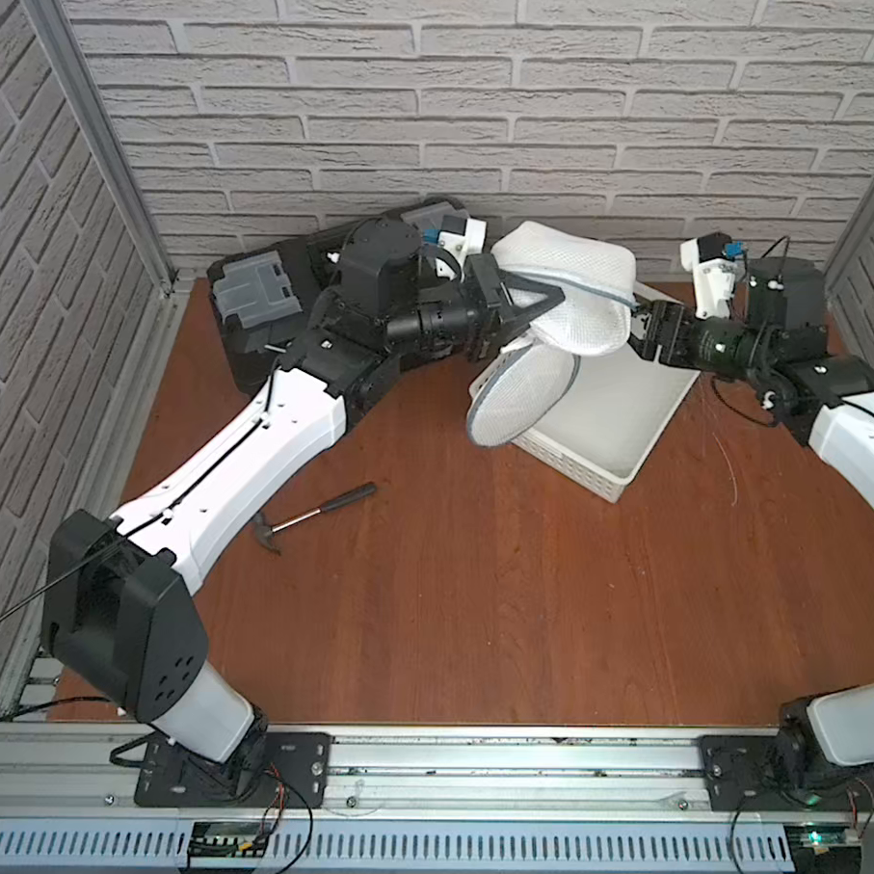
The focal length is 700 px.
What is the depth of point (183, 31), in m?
0.928
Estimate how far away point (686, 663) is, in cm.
83.6
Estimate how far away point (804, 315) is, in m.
0.624
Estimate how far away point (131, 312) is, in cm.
116.7
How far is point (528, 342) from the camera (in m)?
0.724
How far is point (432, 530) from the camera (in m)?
0.938
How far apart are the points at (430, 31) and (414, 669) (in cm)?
80.7
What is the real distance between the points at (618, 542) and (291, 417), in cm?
56.1
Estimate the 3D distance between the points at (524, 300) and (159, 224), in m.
0.772
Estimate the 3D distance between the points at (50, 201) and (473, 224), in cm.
60.5
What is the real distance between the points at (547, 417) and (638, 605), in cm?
26.3
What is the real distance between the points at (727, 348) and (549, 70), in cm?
49.7
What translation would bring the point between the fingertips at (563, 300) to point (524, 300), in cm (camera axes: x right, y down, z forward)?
-3.9, 0.0, -0.1
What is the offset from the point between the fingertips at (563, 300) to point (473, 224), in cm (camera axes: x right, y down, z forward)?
-8.9, -8.0, 2.2
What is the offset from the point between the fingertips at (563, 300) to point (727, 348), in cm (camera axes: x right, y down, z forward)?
16.3, 4.8, -0.4
